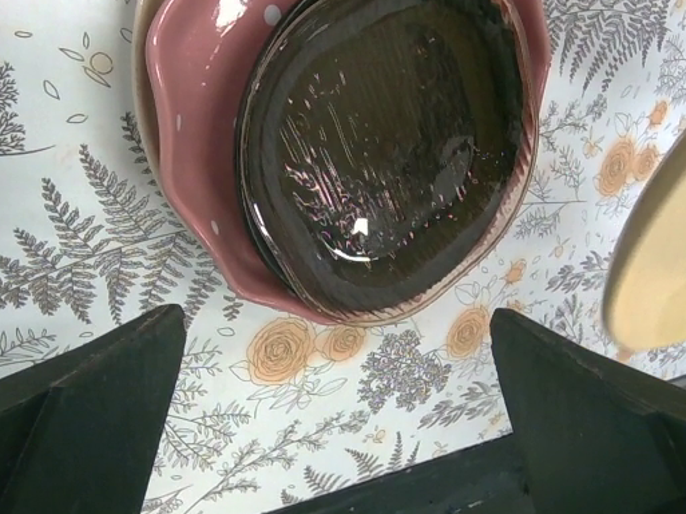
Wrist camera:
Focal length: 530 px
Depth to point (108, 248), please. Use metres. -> About 0.209 m
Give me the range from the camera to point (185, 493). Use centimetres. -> About 27.7 cm
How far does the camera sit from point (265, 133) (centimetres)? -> About 18.1 cm
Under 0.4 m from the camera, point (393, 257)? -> Yes
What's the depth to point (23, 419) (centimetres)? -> About 7.5 cm
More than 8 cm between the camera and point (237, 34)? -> Yes
